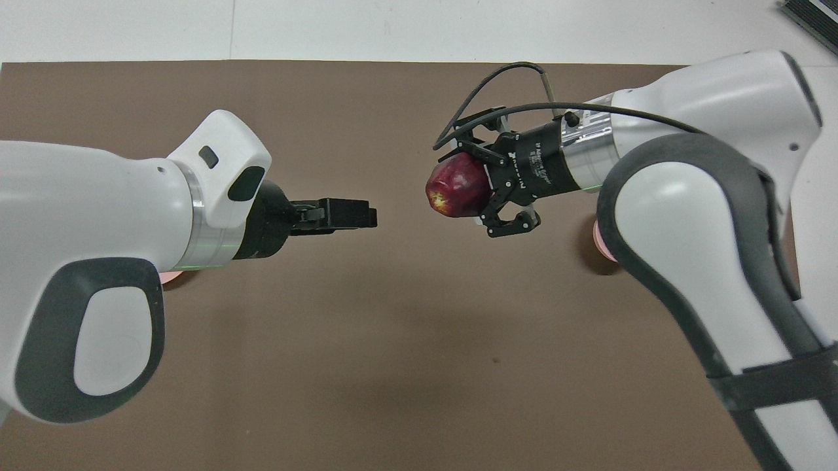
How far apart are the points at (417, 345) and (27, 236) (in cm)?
67.2
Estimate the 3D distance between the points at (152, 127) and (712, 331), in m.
0.99
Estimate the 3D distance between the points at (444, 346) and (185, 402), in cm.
48.6
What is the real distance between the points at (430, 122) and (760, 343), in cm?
74.1
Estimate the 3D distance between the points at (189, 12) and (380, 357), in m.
0.82
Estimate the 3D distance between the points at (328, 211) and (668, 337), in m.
0.75
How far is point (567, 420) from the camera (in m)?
0.84
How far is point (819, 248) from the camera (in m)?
0.89
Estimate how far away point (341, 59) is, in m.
0.93
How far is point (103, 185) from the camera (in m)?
0.28
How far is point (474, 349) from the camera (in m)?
0.85
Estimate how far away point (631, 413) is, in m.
0.84
